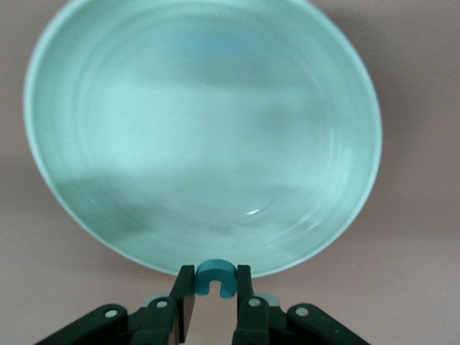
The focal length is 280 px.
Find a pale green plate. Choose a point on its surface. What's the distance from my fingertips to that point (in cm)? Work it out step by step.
Where the fingertips would meet: pixel (214, 280), depth ≈ 16.4 cm
Pale green plate: pixel (87, 86), depth ≈ 15.6 cm
Forward = object depth − fingertip depth = 15.6 − 16.4 = -0.8 cm
Right of the fingertips ≈ -7.2 cm
Down from the fingertips ≈ -11.3 cm
Straight-line distance = √(forward² + right² + down²) = √((-0.8)² + (-7.2)² + (-11.3)²) = 13.4 cm
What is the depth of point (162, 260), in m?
0.211
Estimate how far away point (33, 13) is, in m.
0.145
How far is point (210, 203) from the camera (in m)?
0.202
